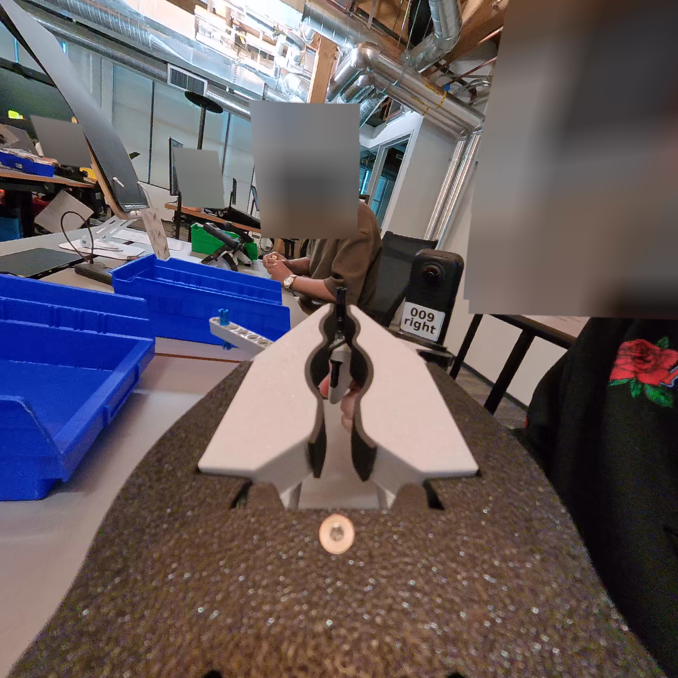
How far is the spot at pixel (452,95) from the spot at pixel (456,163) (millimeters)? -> 745
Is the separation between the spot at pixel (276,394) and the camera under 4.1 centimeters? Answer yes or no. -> no
